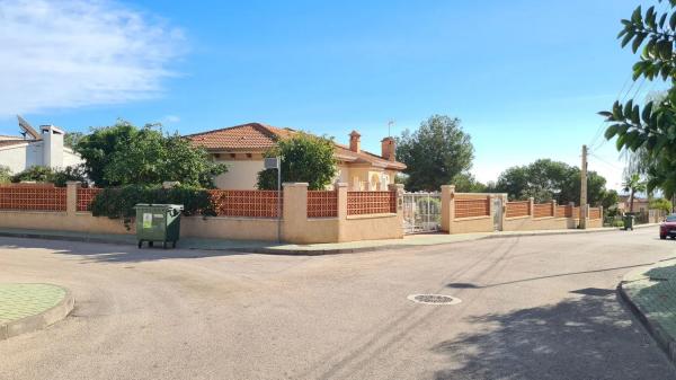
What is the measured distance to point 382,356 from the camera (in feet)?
18.3

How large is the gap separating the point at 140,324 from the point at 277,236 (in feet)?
33.8

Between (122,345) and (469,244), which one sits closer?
(122,345)

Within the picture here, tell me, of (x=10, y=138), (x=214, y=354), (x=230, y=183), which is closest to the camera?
(x=214, y=354)

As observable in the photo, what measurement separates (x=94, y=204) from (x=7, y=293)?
11.7m

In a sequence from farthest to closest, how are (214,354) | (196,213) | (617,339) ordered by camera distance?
(196,213) → (617,339) → (214,354)

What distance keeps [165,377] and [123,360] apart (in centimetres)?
76

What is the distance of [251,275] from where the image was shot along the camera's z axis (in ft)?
36.3

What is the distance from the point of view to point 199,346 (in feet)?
19.1

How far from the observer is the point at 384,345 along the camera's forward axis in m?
6.01

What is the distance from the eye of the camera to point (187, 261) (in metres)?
13.3

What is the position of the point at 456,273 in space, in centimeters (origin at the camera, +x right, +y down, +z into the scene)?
(273, 192, 1205)

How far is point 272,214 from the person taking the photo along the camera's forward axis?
17359 millimetres

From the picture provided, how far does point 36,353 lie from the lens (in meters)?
5.57

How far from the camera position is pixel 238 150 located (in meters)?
24.5

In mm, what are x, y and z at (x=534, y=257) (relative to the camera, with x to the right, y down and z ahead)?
(5875, 2020, 15672)

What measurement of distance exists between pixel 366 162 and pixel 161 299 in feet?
70.4

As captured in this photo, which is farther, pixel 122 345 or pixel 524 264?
pixel 524 264

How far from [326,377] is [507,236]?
2222cm

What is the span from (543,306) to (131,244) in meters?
13.2

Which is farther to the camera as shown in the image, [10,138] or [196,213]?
[10,138]

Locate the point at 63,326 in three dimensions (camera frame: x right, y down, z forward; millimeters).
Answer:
(-3525, 1752, 6738)

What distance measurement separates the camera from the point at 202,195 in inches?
706
